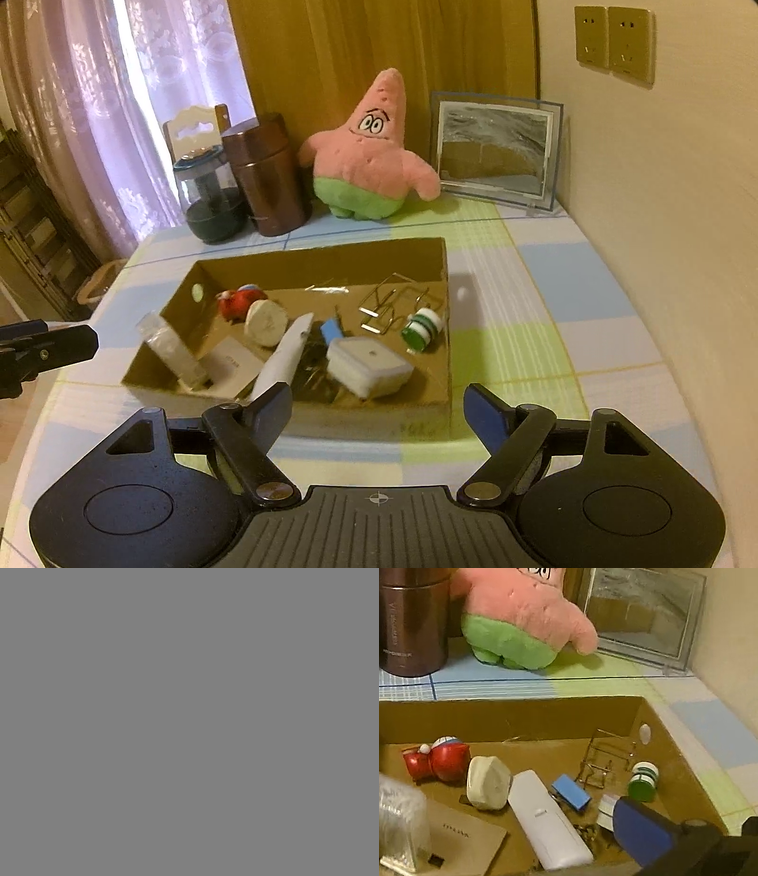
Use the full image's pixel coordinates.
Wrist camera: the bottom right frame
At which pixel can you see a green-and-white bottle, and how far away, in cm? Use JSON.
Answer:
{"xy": [642, 780], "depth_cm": 42.2}

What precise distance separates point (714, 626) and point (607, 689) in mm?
233

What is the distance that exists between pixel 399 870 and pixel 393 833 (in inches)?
1.83

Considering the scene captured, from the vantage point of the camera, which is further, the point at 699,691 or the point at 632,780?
the point at 699,691

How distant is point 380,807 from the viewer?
25.8 centimetres

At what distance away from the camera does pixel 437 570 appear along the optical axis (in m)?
0.468

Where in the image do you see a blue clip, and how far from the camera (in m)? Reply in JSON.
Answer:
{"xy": [569, 791], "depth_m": 0.395}

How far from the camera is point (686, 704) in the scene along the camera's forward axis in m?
0.619

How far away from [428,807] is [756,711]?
500 mm

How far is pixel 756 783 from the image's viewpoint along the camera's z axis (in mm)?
503

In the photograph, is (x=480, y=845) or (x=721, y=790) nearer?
(x=480, y=845)

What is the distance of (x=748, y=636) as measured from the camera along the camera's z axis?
58.5 centimetres

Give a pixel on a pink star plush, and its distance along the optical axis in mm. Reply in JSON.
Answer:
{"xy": [524, 604], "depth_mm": 517}

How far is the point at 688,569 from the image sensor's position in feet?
2.233

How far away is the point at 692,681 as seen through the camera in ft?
2.241

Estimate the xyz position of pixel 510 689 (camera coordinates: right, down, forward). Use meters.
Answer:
(-0.081, -0.046, 0.553)

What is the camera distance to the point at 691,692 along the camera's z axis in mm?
650

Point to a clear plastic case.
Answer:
(392, 823)

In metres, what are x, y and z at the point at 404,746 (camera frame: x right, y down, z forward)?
(-0.180, 0.028, 0.417)

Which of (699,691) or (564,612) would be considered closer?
(564,612)

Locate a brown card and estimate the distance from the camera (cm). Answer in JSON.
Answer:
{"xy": [466, 833], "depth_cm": 34.4}

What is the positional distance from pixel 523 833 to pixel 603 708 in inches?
7.27

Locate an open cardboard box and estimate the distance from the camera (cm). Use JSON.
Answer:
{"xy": [498, 706], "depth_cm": 42.8}
